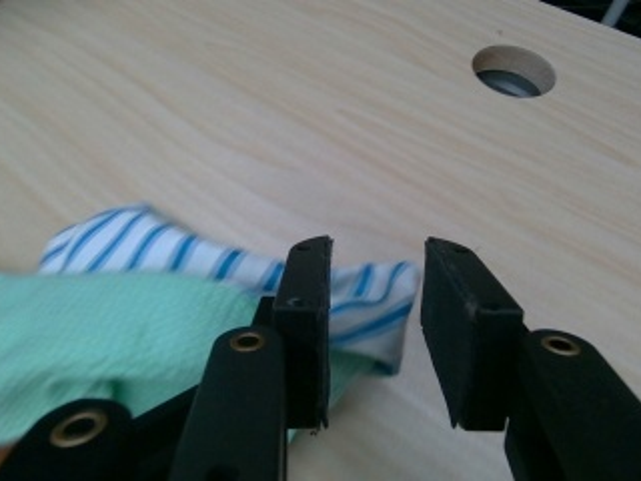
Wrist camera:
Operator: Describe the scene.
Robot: A black two-fingered gripper reaches over a pale wood-grain surface. Beside and behind its left finger lie a mint green cloth and a white fabric with stripes. A round hole is cut into the surface near the upper right.
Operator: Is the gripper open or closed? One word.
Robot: Open
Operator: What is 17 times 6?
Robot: 17 times 6 is 102.
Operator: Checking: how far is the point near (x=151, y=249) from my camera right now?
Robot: 17.9 centimetres
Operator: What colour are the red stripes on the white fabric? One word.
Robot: Blue
